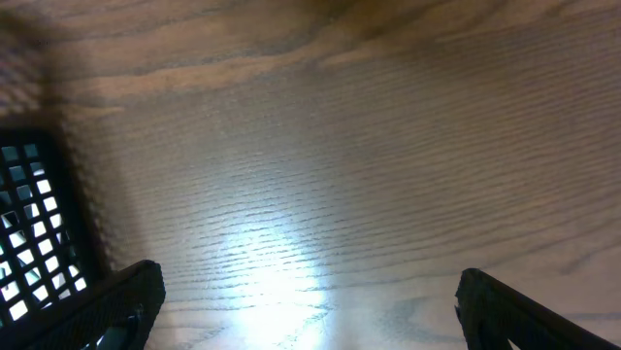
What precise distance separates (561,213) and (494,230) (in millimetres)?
47

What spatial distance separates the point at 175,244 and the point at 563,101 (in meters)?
0.290

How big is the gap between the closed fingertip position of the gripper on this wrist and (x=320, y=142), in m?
0.136

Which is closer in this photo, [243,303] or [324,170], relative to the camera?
[324,170]

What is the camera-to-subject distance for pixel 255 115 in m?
0.216

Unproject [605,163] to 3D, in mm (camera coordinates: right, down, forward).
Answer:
(202, -7, 212)

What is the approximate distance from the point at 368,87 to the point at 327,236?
10.9 centimetres

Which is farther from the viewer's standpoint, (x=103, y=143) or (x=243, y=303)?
(x=243, y=303)

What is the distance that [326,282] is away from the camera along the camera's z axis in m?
0.240

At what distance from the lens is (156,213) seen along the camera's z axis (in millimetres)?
235

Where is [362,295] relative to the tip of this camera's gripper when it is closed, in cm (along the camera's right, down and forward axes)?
(4.2, 5.8, 14.6)

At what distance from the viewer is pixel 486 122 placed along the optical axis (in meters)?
0.210

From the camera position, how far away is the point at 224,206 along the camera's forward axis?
0.758 ft

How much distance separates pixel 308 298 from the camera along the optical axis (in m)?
0.244

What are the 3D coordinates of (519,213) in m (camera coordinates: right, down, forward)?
(0.151, 0.028, 0.222)

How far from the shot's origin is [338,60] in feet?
0.676

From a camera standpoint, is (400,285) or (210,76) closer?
(210,76)

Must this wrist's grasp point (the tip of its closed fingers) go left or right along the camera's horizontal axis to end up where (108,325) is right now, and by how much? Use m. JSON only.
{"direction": "left", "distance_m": 0.046}

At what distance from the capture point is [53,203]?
21.3 cm

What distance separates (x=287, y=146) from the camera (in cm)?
22.0

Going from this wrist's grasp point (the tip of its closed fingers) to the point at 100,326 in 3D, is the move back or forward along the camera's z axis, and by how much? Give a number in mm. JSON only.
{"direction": "back", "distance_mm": 25}

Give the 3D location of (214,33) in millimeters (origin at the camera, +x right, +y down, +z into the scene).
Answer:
(-61, -92, 206)

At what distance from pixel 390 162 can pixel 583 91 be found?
0.431ft

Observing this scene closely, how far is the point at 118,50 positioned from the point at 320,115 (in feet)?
0.471

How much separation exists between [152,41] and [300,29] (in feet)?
0.325
